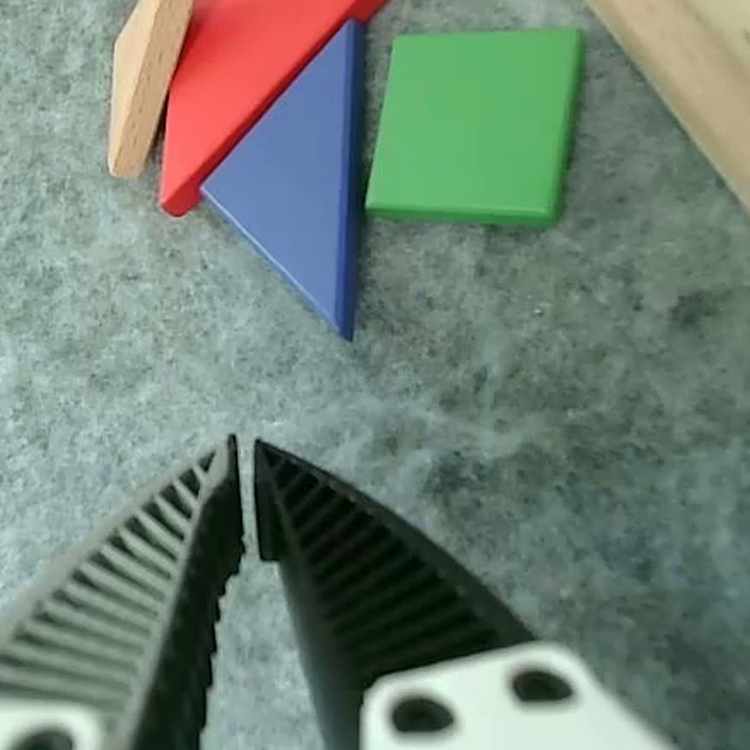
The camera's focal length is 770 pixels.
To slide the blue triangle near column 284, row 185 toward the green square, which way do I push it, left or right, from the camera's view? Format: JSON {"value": "right"}
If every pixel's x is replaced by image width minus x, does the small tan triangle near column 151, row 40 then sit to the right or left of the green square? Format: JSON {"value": "right"}
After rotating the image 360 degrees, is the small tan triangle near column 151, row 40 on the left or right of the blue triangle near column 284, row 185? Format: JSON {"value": "left"}
